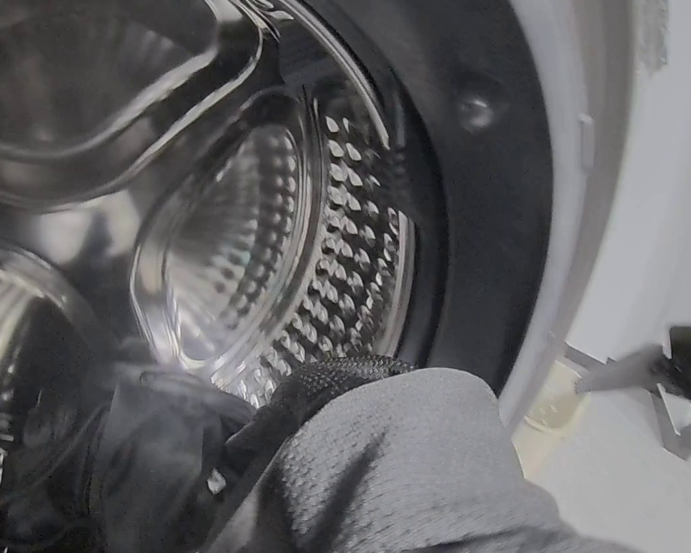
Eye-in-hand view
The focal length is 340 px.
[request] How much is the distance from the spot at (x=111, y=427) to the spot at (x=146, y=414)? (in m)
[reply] 0.025 meters
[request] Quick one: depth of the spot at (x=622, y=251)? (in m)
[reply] 1.907 meters
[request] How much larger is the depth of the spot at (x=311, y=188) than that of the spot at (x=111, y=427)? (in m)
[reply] 0.194 meters
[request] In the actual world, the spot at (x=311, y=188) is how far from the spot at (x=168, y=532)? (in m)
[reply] 0.341 meters
